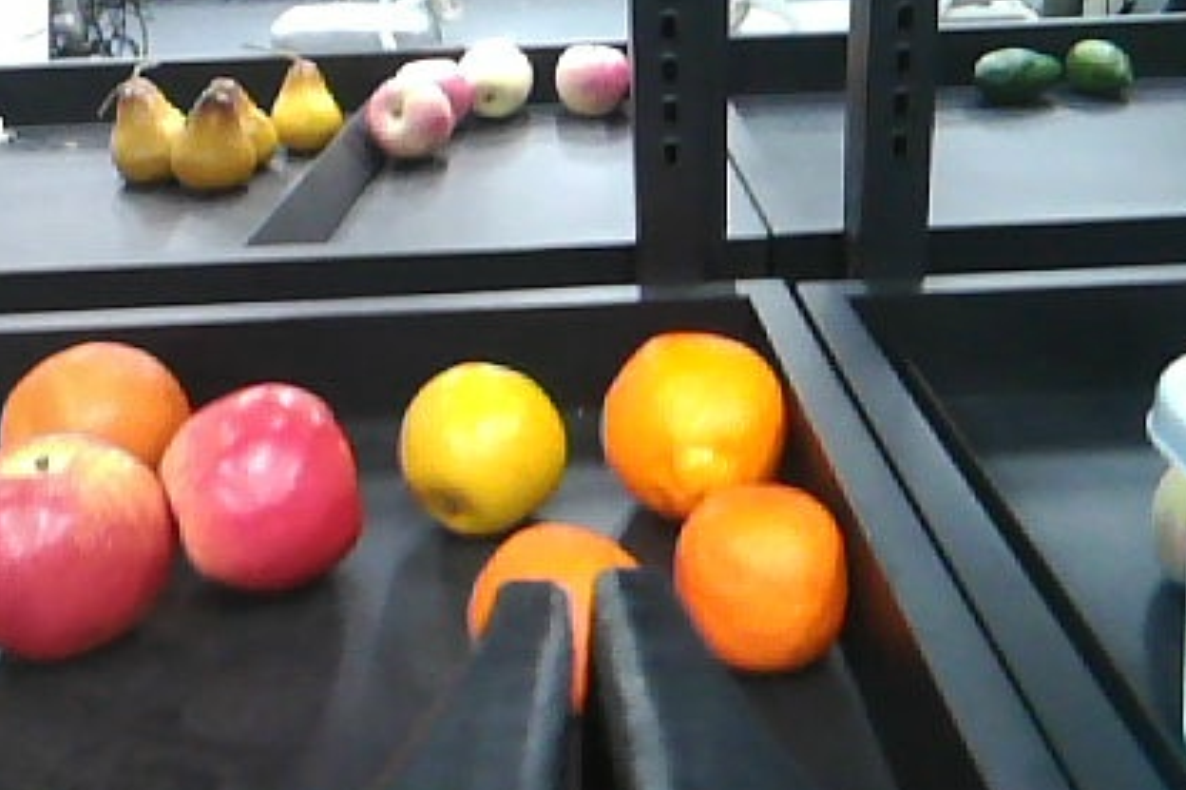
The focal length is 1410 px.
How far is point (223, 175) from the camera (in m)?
1.298
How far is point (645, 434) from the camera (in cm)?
68.5
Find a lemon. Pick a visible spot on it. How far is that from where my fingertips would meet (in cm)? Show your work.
Where the fingertips would meet: at (580, 668), depth ≈ 12.0 cm
Lemon: at (483, 440), depth ≈ 67.1 cm
Ahead = object depth - fingertip depth = 67.1 - 12.0 = 55.1 cm
Right of the fingertips ≈ -4.5 cm
Down from the fingertips ≈ 2.9 cm
Total distance = sqrt(ahead^2 + right^2 + down^2) = sqrt(55.1^2 + (-4.5)^2 + 2.9^2) = 55.4 cm
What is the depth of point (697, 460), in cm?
67.4
